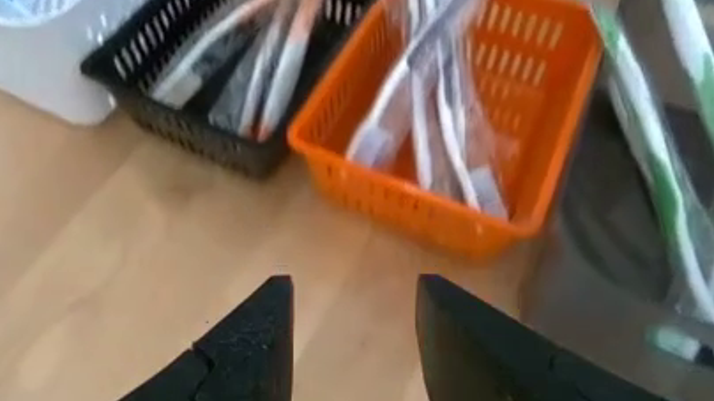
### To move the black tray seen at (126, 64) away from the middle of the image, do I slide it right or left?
left

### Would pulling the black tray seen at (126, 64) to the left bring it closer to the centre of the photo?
no

